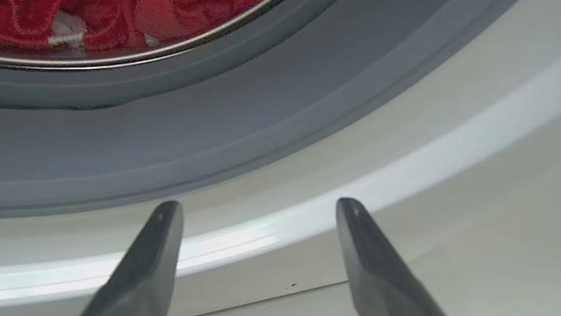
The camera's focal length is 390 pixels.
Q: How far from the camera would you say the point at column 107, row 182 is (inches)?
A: 5.8 inches
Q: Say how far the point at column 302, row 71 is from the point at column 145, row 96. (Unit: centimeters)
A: 6.5 centimeters
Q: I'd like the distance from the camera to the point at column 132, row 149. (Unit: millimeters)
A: 149 millimeters
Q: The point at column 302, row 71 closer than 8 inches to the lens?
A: Yes
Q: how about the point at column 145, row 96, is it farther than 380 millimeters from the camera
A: No
